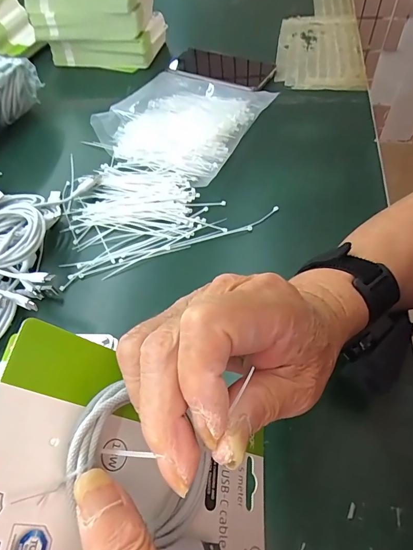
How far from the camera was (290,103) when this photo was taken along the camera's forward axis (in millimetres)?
519

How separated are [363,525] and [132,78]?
0.647 meters

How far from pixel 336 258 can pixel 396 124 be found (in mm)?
1507

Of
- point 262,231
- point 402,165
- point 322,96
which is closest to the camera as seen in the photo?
point 262,231

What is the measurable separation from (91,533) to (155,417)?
0.168ft

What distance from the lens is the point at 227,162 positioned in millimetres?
446

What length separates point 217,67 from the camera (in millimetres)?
546

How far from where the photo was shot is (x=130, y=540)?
0.133m

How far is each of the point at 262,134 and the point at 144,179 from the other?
164mm

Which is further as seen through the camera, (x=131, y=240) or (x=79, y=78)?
(x=79, y=78)

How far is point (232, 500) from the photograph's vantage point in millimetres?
219

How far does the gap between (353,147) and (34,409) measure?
436 mm

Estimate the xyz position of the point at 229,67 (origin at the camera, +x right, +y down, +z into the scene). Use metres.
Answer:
(0.033, -0.297, 0.542)

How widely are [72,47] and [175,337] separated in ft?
2.055

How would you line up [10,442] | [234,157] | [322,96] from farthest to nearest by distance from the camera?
[322,96] > [234,157] > [10,442]

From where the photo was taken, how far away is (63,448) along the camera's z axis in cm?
16.1

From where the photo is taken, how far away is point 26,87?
523 mm

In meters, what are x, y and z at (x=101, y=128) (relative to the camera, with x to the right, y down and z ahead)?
(-0.129, -0.179, 0.459)

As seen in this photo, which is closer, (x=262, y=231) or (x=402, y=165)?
(x=262, y=231)

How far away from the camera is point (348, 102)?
50.3 centimetres

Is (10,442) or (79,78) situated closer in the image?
(10,442)

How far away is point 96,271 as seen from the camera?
37.8cm

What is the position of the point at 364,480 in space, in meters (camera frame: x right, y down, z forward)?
(0.111, 0.145, 0.251)
